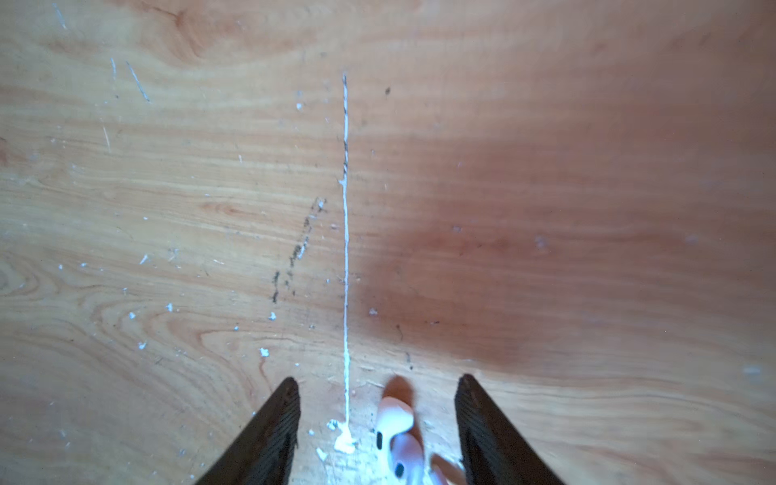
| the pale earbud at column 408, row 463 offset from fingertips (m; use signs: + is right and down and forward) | (+0.013, +0.045, +0.000) |
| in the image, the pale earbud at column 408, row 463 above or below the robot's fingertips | below |
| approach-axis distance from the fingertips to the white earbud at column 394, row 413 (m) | 0.014 |
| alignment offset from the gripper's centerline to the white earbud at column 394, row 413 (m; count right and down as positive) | (+0.008, +0.035) |
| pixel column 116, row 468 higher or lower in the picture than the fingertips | lower |
